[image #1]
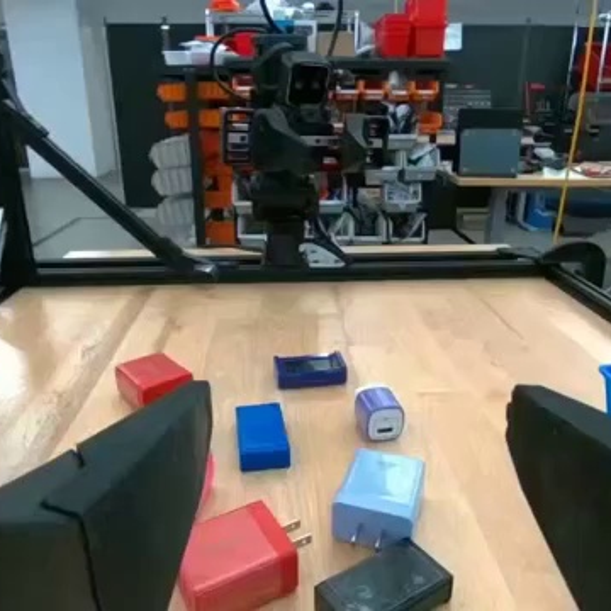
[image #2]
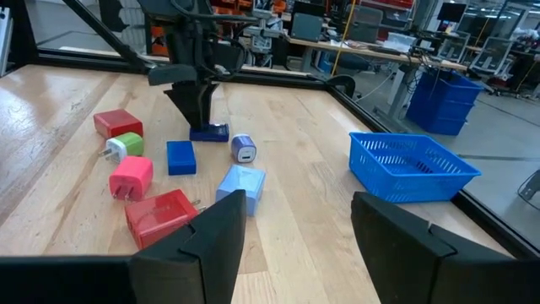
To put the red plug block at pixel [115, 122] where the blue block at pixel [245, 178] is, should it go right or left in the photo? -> right
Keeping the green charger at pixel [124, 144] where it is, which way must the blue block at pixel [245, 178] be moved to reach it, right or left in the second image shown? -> left
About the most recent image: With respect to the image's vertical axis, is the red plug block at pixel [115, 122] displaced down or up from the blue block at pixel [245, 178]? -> up
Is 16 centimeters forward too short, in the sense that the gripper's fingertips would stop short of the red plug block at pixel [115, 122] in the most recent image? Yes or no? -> Yes
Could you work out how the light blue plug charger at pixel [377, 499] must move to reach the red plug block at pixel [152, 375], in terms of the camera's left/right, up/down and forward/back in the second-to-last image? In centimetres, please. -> 16.4 left, then 5.1 up, then 13.9 forward
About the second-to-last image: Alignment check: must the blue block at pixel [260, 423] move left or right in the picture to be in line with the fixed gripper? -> right
